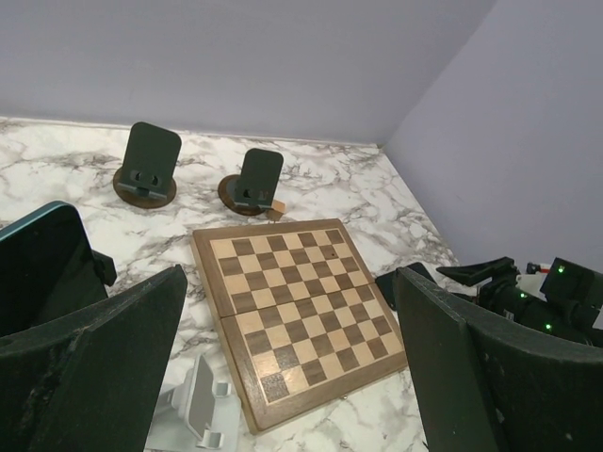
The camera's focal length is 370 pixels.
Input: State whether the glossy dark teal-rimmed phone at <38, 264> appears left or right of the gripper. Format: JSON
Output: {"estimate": "left"}
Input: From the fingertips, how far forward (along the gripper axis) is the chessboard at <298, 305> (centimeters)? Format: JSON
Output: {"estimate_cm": 18.3}
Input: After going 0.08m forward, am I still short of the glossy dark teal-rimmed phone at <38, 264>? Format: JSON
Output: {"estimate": false}
